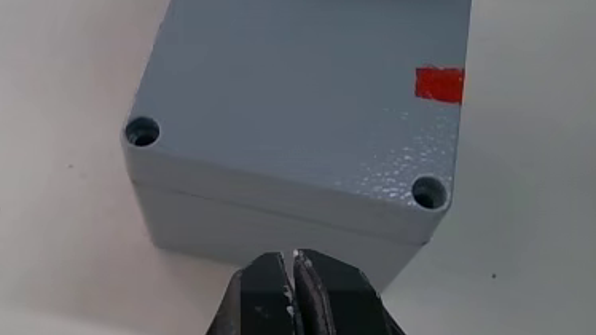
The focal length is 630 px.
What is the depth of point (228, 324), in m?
0.075
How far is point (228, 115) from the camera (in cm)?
13.6
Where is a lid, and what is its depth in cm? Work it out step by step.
Location: (308, 63)
Opposite edges: (156, 35), (461, 102)
Apparent span = √((461 - 156)² + (102 - 35)²) = 312 px
Real span ≈ 7.0 cm
Depth = focal length · real span / apparent span = 630 · 7.0 / 312 = 14.1 cm
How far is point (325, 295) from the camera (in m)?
0.075
